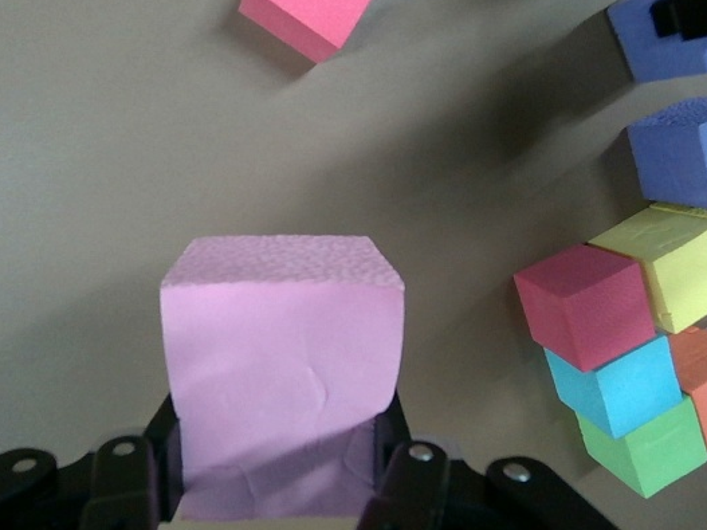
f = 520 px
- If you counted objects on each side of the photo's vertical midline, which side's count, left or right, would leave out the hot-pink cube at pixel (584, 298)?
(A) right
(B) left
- B
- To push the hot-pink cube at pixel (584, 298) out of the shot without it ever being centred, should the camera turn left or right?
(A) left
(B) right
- A
